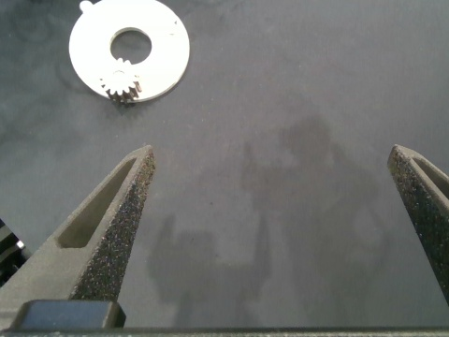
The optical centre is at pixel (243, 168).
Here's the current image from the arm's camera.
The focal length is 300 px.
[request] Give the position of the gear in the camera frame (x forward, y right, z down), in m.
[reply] (0.337, -0.137, -0.095)
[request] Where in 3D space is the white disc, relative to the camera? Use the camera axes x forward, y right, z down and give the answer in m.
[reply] (0.363, -0.156, -0.182)
